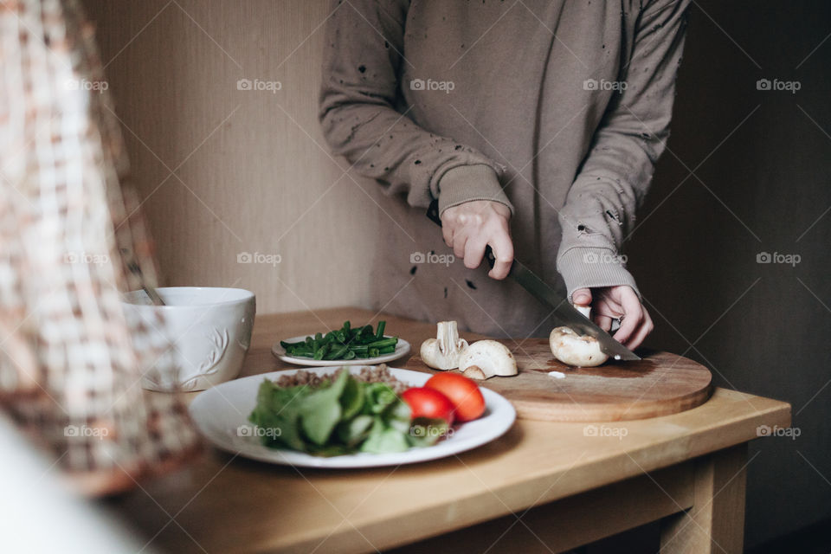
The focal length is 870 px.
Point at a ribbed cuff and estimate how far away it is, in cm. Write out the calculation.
Position in the image: (594, 269)
Opposite edges: (557, 264), (631, 274)
Apparent size = sqrt((631 - 557)**2 + (274 - 264)**2) = 75 px
Actual size ~ 9.3 cm
Distance from the camera = focal length * actual size / apparent size = 870 * 9.3 / 75 = 107.9 cm
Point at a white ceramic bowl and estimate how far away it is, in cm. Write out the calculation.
Position in the image: (193, 335)
Opposite edges: (136, 344), (252, 326)
Apparent size = sqrt((252 - 136)**2 + (344 - 326)**2) = 117 px
Actual size ~ 10.8 cm
Distance from the camera = focal length * actual size / apparent size = 870 * 10.8 / 117 = 80.3 cm
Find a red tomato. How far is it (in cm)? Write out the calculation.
Position in the image: (460, 394)
Opposite edges: (435, 374), (483, 413)
Apparent size = sqrt((483 - 435)**2 + (413 - 374)**2) = 62 px
Actual size ~ 5.1 cm
Distance from the camera = focal length * actual size / apparent size = 870 * 5.1 / 62 = 71.6 cm
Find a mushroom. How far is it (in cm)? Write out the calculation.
Position in the image: (576, 348)
Opposite edges: (549, 337), (605, 360)
Apparent size = sqrt((605 - 549)**2 + (360 - 337)**2) = 61 px
Actual size ~ 6.5 cm
Distance from the camera = focal length * actual size / apparent size = 870 * 6.5 / 61 = 92.7 cm
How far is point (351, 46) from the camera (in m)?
1.238
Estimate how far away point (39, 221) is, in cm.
46.4
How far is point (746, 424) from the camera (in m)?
0.786
